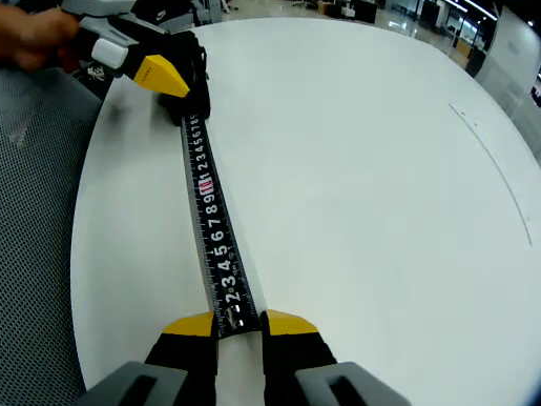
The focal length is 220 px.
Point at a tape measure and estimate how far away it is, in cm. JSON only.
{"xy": [225, 279], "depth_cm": 12.5}
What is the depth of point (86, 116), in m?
0.248
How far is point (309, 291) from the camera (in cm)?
13.2
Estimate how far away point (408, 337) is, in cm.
10.6
